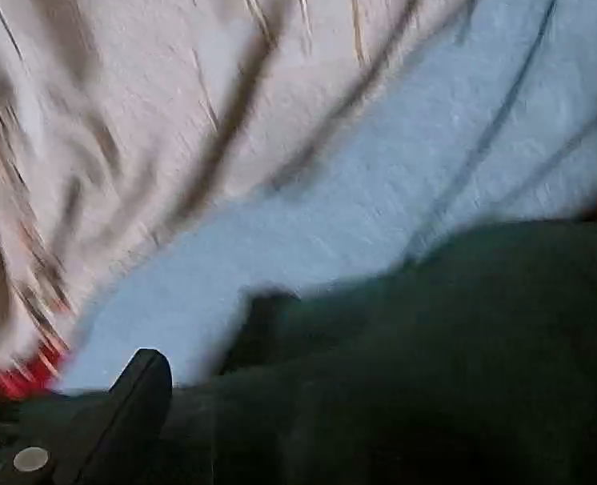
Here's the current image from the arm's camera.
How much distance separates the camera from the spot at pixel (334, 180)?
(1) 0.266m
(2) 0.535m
(1)

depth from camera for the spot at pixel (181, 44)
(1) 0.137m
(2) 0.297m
(2)

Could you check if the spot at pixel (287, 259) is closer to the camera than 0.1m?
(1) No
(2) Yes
(1)

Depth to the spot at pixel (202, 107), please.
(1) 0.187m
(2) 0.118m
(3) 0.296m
(3)

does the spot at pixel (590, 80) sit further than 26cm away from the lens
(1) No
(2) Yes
(1)

